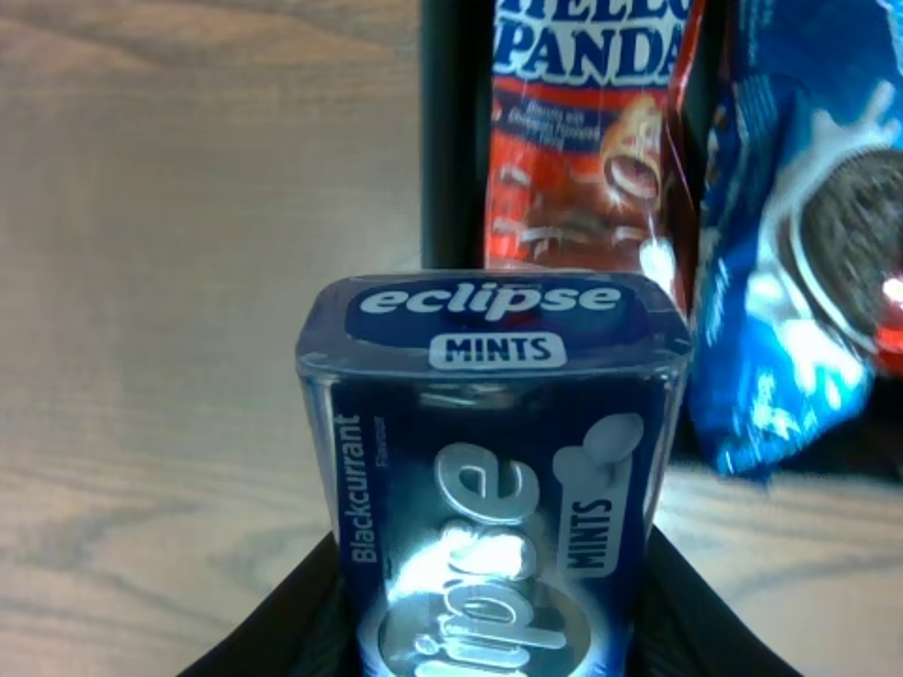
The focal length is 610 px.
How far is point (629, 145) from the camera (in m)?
0.147
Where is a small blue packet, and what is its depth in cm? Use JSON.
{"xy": [832, 62], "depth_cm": 12.7}
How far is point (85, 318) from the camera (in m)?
0.247
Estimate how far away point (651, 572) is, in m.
0.074
